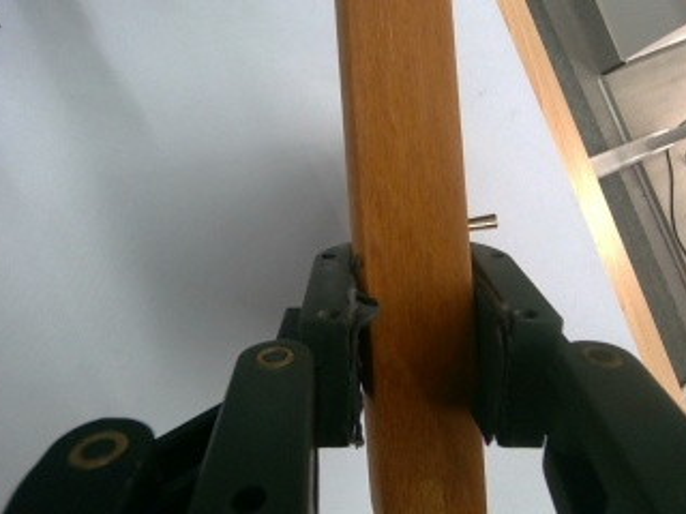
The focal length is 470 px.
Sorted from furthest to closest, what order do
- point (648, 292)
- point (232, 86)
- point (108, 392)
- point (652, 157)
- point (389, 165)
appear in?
point (652, 157)
point (648, 292)
point (232, 86)
point (108, 392)
point (389, 165)

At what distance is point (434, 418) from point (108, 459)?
56 millimetres

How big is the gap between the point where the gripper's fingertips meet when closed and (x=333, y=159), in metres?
0.160

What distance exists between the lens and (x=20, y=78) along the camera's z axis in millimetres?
202

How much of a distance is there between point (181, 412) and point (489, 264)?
0.164m

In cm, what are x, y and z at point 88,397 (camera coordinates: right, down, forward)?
(-10.3, 5.7, 19.5)

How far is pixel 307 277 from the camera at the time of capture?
24.2 centimetres

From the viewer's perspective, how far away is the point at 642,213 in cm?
144.2

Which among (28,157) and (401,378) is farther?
(28,157)

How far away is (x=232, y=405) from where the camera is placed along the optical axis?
63mm

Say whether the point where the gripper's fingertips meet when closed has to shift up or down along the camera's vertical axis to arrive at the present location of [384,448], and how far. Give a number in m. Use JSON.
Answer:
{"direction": "down", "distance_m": 0.030}

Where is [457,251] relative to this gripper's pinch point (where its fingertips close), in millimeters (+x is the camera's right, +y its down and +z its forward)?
(7, -7, -24)

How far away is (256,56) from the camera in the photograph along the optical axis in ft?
0.815

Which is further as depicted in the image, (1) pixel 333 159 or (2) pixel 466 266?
(1) pixel 333 159

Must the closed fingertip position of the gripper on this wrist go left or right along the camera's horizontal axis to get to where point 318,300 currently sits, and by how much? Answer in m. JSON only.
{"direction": "left", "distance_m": 0.020}

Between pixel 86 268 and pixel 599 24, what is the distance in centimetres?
165.2

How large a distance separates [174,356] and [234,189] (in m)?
0.083

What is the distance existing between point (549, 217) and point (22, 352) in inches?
12.28

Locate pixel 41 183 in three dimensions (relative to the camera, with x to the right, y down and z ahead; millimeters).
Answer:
(-124, -31, 199)

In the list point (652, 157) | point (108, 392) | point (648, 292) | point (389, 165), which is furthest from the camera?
point (652, 157)

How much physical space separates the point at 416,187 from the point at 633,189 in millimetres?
1652

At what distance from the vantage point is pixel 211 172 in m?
0.229

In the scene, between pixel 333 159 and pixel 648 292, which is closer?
pixel 333 159

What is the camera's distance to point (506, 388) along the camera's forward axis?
0.077m

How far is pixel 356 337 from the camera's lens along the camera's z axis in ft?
0.270

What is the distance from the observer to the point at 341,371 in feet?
0.256

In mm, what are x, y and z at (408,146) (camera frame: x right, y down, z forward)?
(12, -21, 86)
